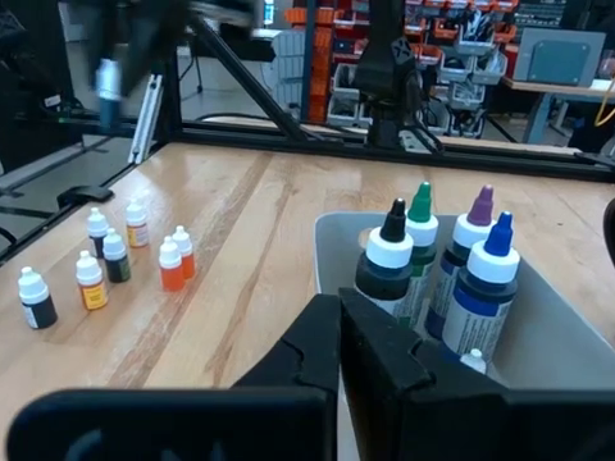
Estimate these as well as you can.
Question: In this image, is the spot at (x=10, y=254) over 0.19 meters away from the camera?
Answer: yes

Question: whats closer to the camera the spot at (x=445, y=60) or the spot at (x=55, y=177)
Answer: the spot at (x=445, y=60)

Question: How far from the camera would you say the spot at (x=299, y=322) is?
Answer: 0.08 meters

Question: Give the depth of the spot at (x=282, y=236) relative to the camera.
Answer: 0.44 meters

Question: The spot at (x=438, y=94) nearer to the lens than the spot at (x=53, y=28)?
Answer: yes

